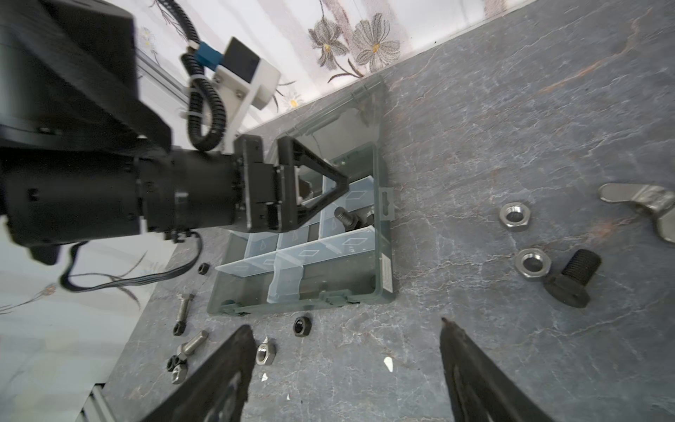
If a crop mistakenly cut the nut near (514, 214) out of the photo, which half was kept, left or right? left
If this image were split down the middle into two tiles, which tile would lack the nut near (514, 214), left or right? left
